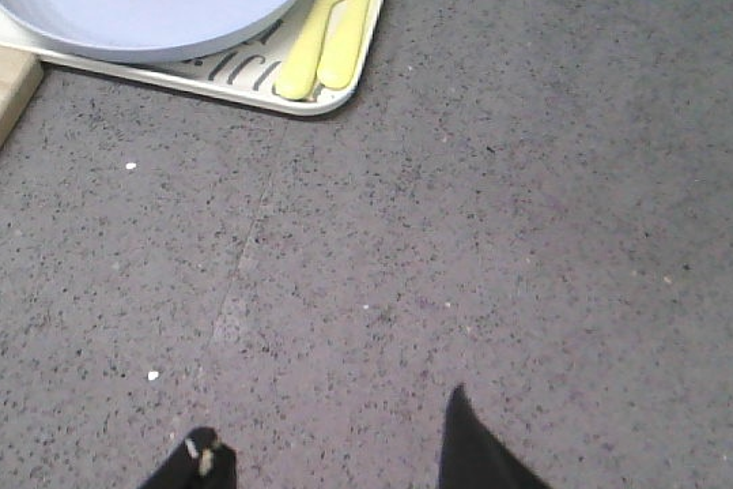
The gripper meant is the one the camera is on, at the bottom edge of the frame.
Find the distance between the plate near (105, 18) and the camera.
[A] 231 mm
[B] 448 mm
B

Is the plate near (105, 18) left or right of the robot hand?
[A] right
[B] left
B

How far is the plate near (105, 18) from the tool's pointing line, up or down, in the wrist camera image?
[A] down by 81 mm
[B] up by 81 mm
B

